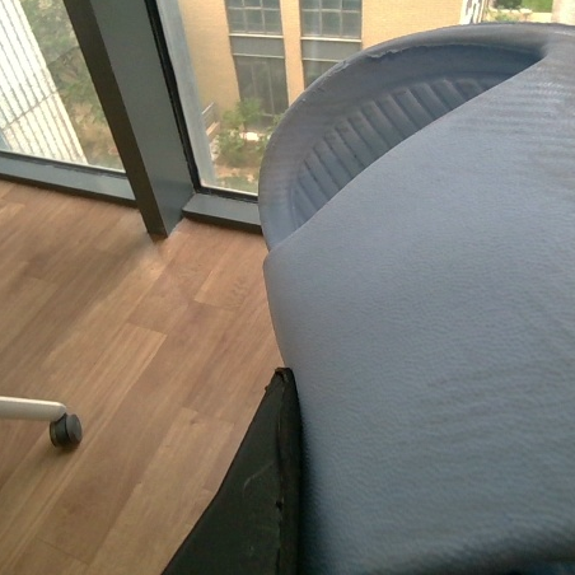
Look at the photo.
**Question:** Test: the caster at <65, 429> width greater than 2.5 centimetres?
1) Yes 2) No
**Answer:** 1)

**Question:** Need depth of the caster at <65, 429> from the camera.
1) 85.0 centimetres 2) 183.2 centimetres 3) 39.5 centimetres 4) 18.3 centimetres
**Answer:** 1)

